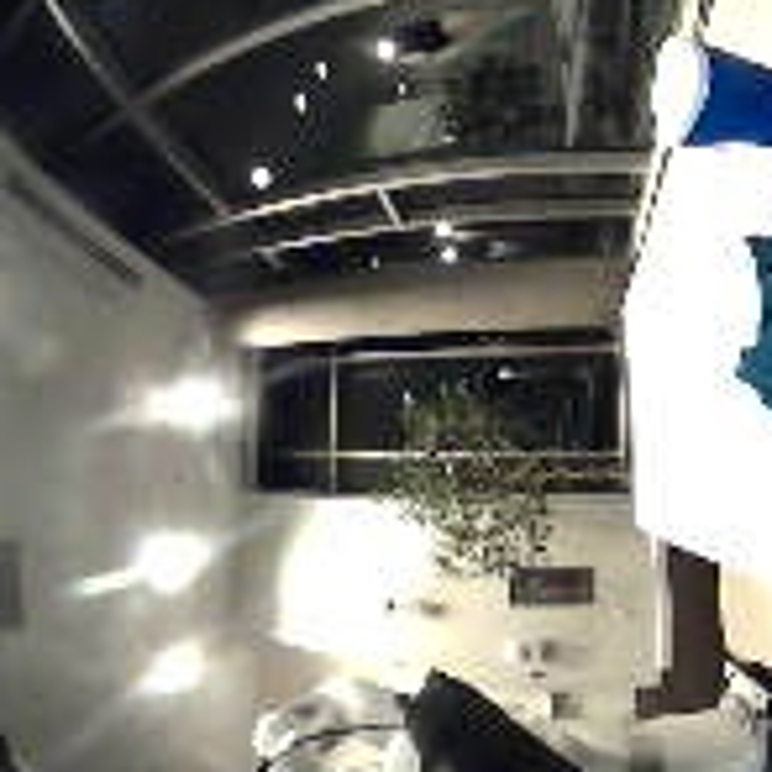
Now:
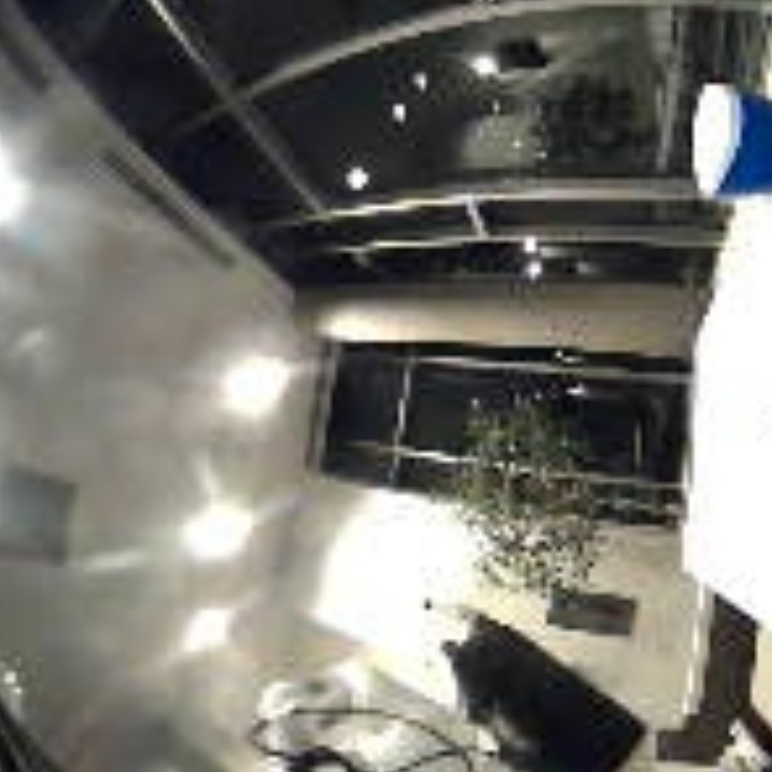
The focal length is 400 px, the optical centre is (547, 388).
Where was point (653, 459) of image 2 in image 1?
[587, 430]
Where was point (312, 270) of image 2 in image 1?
[223, 277]
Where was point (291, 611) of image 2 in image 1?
[253, 636]
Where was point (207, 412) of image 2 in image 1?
[138, 442]
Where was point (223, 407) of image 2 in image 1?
[152, 434]
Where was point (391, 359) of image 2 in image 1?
[314, 361]
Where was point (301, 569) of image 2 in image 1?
[256, 591]
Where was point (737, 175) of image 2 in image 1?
[704, 128]
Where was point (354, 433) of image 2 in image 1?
[287, 443]
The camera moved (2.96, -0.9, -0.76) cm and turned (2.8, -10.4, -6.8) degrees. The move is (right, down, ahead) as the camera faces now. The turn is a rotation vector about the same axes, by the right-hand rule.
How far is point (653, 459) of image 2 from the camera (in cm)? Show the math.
Match in image 1: (587, 430)
Lens distortion: small
Without the rotation = (587, 430) rotated by (-2.8, 10.4, 6.8) degrees = (656, 461)
Disparity in x = 656 − 653 = 3 px, too small to triangulate
Estimated depth ≈ 352.0 cm
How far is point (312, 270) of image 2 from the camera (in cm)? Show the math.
Match in image 1: (223, 277)
Lens distortion: too large to triangulate
Estimated depth ≈ 333.8 cm
